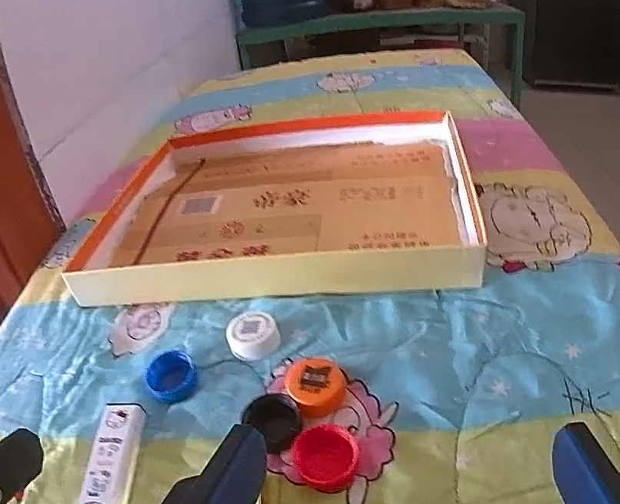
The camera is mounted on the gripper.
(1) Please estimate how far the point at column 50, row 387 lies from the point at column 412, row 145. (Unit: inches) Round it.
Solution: 15 inches
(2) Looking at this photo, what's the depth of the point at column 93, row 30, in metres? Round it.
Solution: 0.52 metres
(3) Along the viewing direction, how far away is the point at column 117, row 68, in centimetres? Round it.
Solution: 59 centimetres
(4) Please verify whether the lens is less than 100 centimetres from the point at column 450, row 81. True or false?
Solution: true
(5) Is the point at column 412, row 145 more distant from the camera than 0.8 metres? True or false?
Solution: false
